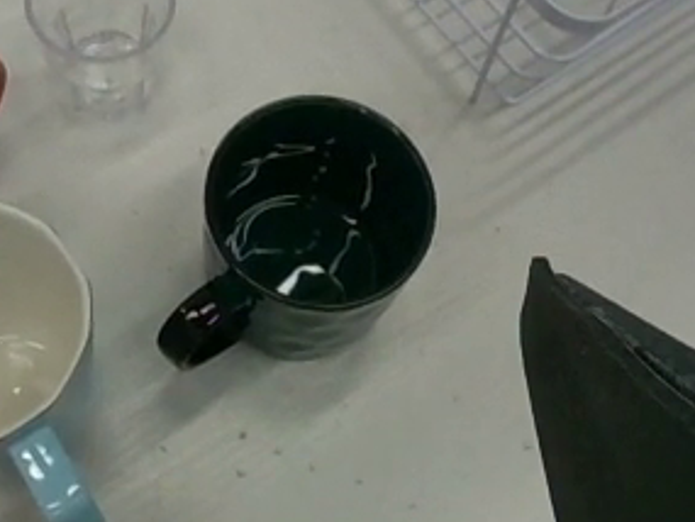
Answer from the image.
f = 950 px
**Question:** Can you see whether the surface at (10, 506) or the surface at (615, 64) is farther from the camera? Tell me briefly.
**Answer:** The surface at (615, 64) is the more distant one.

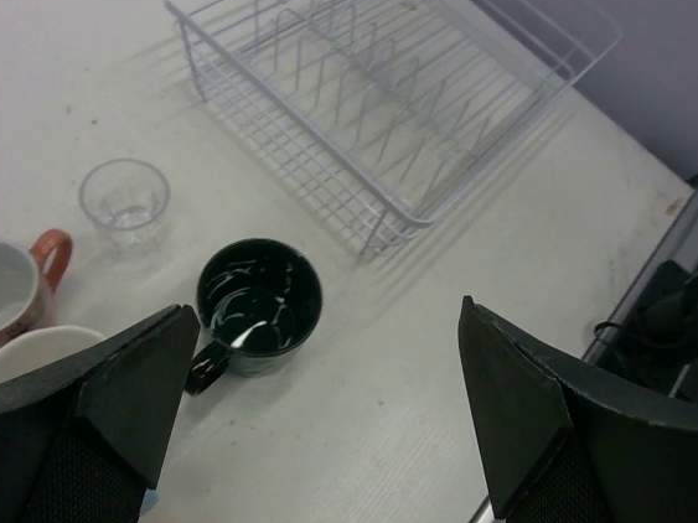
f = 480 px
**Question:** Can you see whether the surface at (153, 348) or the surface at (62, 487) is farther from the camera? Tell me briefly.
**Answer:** The surface at (153, 348) is the more distant one.

